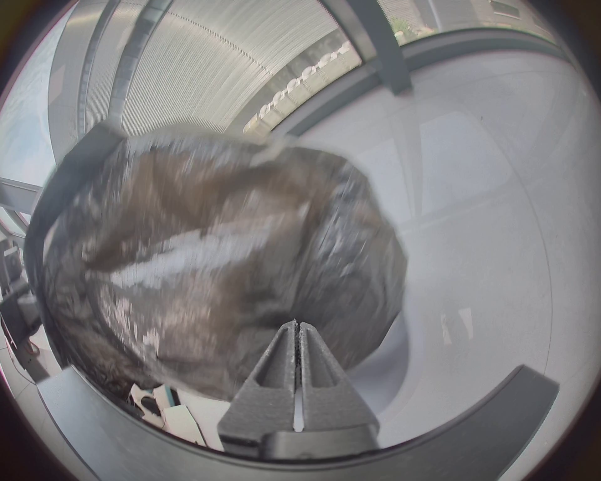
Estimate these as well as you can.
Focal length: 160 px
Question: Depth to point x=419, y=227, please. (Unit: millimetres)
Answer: 277

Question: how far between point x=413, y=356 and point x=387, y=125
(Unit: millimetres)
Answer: 534

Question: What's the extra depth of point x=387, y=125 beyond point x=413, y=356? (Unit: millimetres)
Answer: 92

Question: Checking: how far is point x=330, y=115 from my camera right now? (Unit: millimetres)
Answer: 456

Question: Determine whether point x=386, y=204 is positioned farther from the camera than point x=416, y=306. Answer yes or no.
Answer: Yes.

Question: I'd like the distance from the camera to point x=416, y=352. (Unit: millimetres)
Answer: 239

